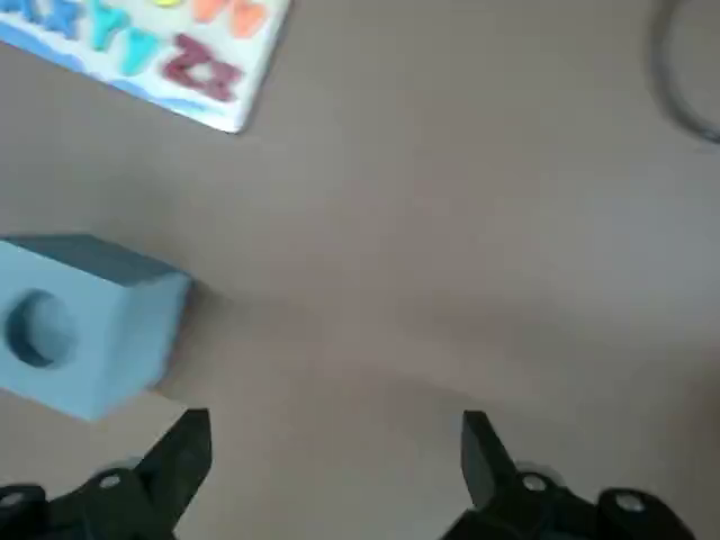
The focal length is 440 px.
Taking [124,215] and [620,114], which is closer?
[620,114]

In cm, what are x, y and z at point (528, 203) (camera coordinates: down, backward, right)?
(-5.2, -30.6, 11.7)

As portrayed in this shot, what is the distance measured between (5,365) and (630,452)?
43.0 centimetres

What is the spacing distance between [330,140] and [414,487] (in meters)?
0.270

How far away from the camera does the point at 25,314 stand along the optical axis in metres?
0.270

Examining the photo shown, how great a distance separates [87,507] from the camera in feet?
0.293

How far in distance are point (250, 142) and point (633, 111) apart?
0.877ft

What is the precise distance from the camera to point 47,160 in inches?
13.01

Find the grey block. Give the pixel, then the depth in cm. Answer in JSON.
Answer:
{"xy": [78, 322], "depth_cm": 26.2}

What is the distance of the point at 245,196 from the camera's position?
0.321 metres

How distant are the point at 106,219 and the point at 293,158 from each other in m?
0.153

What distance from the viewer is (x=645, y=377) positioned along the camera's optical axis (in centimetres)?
31.3

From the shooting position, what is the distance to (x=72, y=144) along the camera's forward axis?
0.327 metres

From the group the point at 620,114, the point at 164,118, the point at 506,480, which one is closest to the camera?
the point at 506,480

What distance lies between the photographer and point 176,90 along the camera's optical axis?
1.026 ft

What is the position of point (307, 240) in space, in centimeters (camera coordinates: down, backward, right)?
(-2.7, -32.1, -4.0)

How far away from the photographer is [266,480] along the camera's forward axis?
345 mm

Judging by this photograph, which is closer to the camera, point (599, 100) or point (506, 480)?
point (506, 480)
